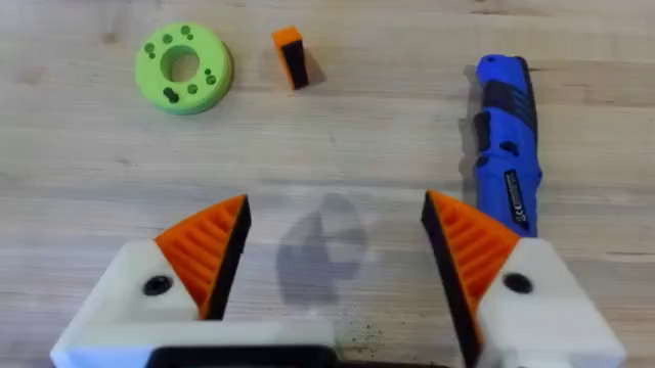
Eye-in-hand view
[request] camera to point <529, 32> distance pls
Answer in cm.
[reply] 37.5 centimetres or so.
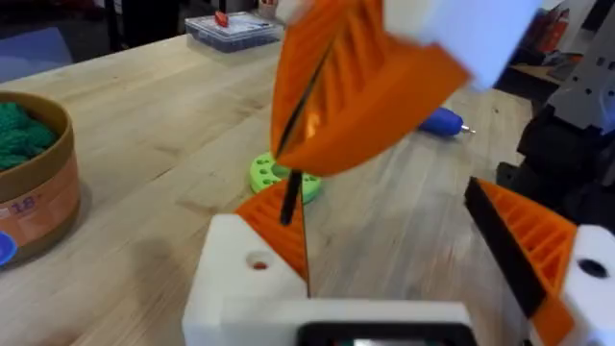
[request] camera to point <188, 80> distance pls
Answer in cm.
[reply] 62.2 centimetres or so.
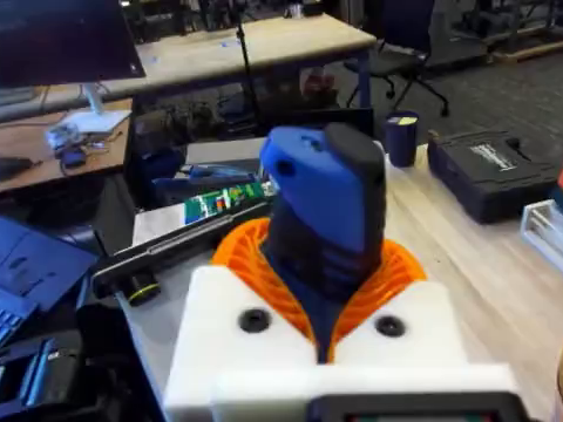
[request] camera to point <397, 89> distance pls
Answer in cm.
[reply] 355.0 centimetres or so.
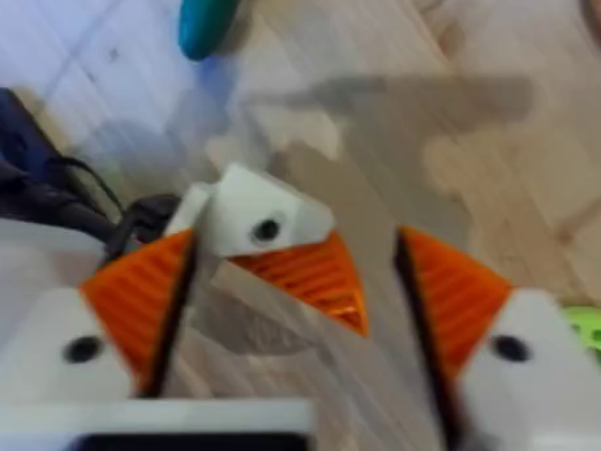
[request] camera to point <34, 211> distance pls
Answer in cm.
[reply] 21.0 centimetres or so.
